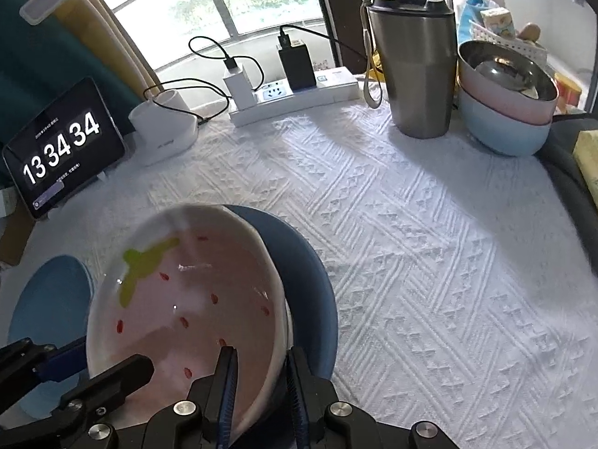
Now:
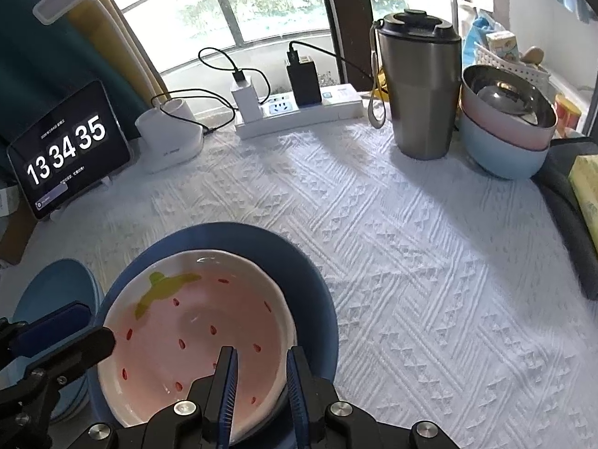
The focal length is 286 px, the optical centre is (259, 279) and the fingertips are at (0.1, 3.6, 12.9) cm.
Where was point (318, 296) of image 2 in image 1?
[317, 285]
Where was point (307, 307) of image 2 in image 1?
[306, 296]
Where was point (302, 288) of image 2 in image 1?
[301, 276]
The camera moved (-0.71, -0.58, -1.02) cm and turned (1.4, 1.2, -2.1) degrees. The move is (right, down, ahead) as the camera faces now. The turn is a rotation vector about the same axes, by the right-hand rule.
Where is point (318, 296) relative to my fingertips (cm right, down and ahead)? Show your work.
Same point in image 1: (317, 285)
Lens distortion: too large to triangulate
Depth ≈ 14.6 cm
Right of the camera = (x − centre x) × depth ÷ focal length = (318 − 259) × 14.6 ÷ 286 = 3.0 cm
Down from the camera = (y − centre y) × depth ÷ focal length = (296 − 279) × 14.6 ÷ 286 = 0.9 cm
From the fingertips = (right, down, depth) − fingertips = (3.0, 0.9, 14.6) − (0.1, 3.6, 12.9) = (2.9, -2.7, 1.7) cm
Between the fingers? no
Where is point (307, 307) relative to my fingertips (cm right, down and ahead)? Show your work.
Same point in image 1: (306, 296)
Lens distortion: small
With the camera's turn undone = (306, 296) rotated by (-1.4, -1.2, 2.1) degrees = (299, 305)
Shift in x = 299 − 307 = -8 px, too small to triangulate
Depth ≈ 15.1 cm
Right of the camera = (x − centre x) × depth ÷ focal length = (307 − 259) × 15.1 ÷ 286 = 2.5 cm
Down from the camera = (y − centre y) × depth ÷ focal length = (307 − 279) × 15.1 ÷ 286 = 1.5 cm
From the fingertips = (right, down, depth) − fingertips = (2.5, 1.5, 15.1) − (0.1, 3.6, 12.9) = (2.4, -2.1, 2.2) cm
Between the fingers? no
